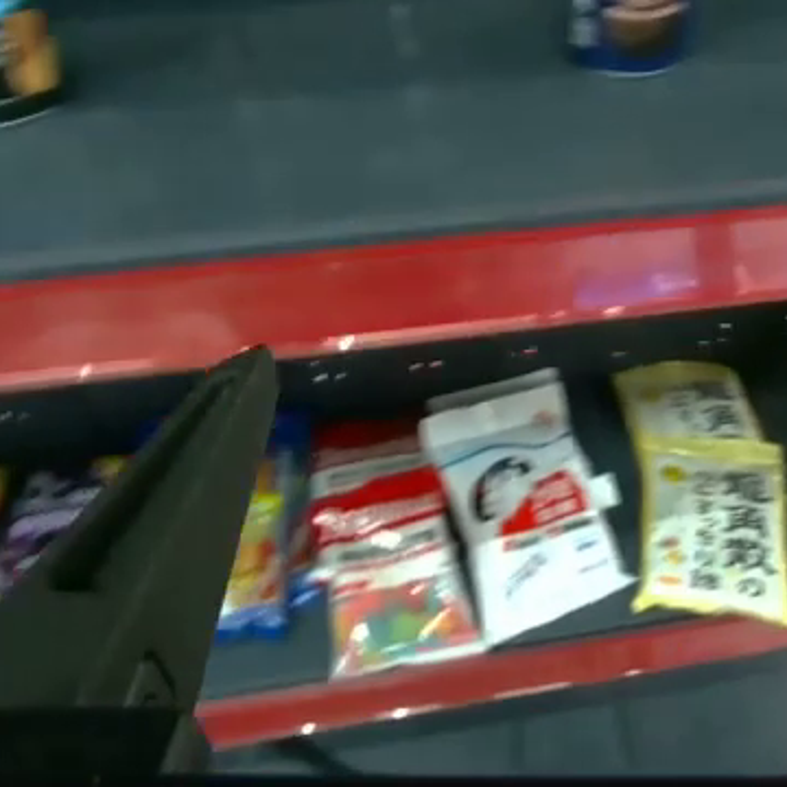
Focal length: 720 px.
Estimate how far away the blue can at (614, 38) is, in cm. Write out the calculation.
Physical span: about 6.3 cm
Edges: (569, 38), (687, 38)
Span in the image = 687 - 569 = 118 px
Distance from the camera = focal length * physical span / span in the image = 720 * 6.3 / 118 = 38.4 cm
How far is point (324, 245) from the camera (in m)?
0.277
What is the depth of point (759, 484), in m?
0.673
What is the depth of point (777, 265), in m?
0.300
